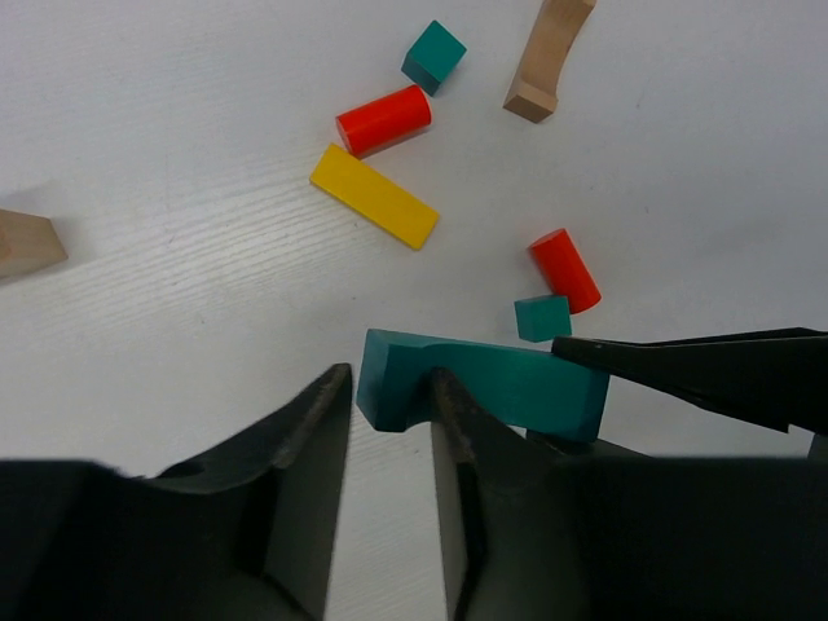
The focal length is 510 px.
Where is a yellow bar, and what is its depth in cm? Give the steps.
Location: (349, 180)
Edges: (320, 161), (430, 232)
Apparent span = sqrt((430 - 320)**2 + (232 - 161)**2) = 131 px
Physical span ~ 7.4 cm
Depth = focal length * physical span / apparent span = 510 * 7.4 / 131 = 28.8 cm
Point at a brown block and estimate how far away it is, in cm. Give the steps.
Location: (30, 245)
Edges: (33, 216), (33, 271)
Apparent span = 271 - 216 = 55 px
Physical span ~ 2.8 cm
Depth = focal length * physical span / apparent span = 510 * 2.8 / 55 = 26.0 cm
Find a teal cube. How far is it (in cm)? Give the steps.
Location: (435, 52)
Edges: (414, 81), (450, 35)
Apparent span = sqrt((450 - 414)**2 + (81 - 35)**2) = 58 px
Physical span ~ 3.1 cm
Depth = focal length * physical span / apparent span = 510 * 3.1 / 58 = 27.3 cm
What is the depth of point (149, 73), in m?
0.276
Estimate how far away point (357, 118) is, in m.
0.276
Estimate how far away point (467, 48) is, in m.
0.305
